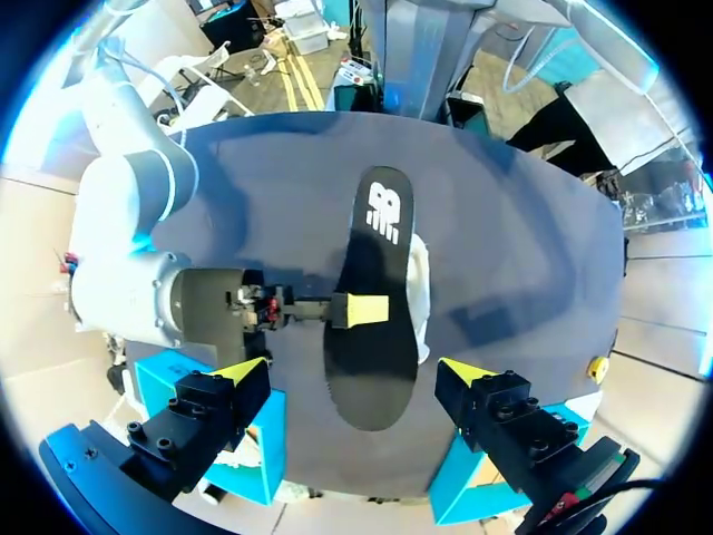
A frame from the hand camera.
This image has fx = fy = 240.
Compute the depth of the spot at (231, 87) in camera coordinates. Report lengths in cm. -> Approximately 130.1 cm.
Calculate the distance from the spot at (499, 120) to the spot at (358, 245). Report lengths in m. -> It comes to 1.721 m.
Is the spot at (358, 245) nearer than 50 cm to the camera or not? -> yep
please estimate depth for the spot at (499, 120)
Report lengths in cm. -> About 114.7 cm from the camera.
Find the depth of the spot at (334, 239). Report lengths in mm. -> Maybe 450 mm.
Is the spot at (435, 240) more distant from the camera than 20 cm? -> yep
